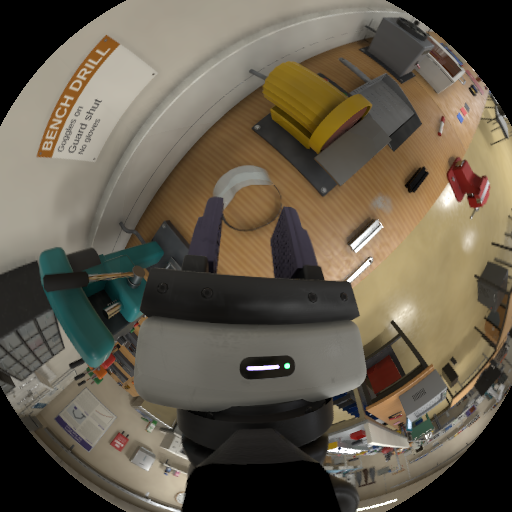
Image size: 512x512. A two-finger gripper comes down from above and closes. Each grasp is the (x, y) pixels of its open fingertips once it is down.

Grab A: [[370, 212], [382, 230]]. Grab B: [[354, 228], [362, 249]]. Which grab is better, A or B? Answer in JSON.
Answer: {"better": "B", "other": "off_balance"}

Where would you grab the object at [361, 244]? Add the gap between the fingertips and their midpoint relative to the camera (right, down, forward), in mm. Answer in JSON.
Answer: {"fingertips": [[354, 228], [374, 238]], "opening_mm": 72, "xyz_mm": [305, -63, 414]}

